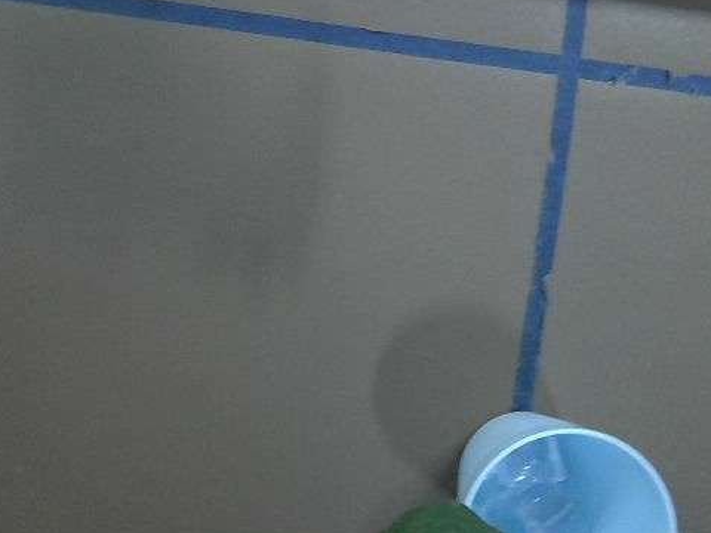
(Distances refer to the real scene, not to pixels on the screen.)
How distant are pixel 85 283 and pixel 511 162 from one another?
0.687ft

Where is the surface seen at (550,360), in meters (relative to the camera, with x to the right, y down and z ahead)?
(0.092, 0.045, 0.323)

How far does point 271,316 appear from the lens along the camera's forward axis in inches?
12.91

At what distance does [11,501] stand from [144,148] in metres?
0.175

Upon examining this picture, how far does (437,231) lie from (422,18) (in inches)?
4.06

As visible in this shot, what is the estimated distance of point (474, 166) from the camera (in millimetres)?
326

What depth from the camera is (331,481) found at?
1.068 ft

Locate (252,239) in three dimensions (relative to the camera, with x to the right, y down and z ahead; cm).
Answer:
(-4.9, -1.3, 32.9)

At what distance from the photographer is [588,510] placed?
0.293m

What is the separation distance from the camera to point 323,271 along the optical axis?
0.328 meters

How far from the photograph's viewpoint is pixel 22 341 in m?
0.332

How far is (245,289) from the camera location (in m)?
0.329

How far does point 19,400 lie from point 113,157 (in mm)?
121

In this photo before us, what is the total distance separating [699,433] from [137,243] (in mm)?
281

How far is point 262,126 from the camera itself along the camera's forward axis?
330 mm

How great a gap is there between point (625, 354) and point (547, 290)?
4.8 centimetres

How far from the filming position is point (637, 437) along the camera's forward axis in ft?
1.052

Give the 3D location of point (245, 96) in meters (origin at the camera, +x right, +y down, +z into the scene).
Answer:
(-0.052, -0.081, 0.330)
